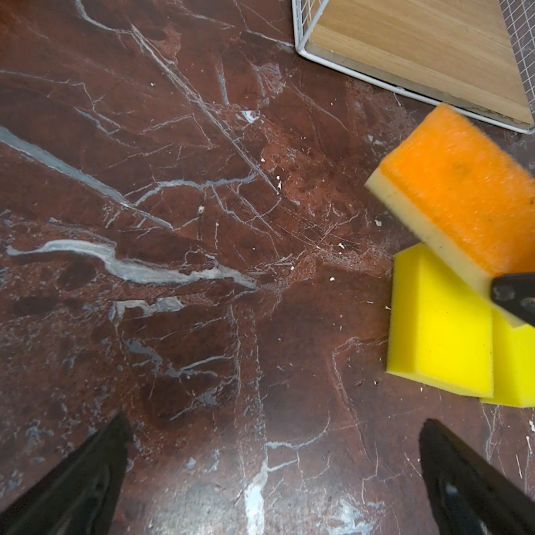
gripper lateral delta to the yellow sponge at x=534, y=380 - Right: 19.2 centimetres
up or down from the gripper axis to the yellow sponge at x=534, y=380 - Down
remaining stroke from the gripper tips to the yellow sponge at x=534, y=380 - 9.6 centimetres
